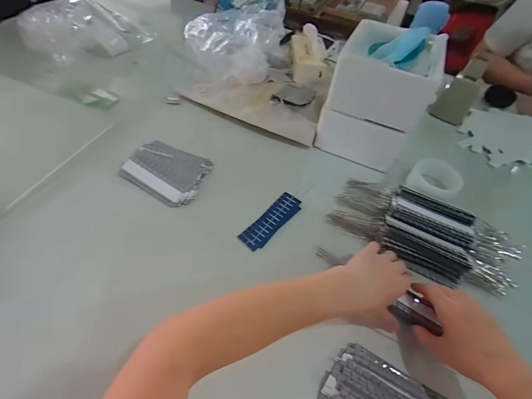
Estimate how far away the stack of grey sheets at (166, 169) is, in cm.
55.7
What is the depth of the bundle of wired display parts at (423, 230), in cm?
51.1
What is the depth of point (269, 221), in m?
0.51
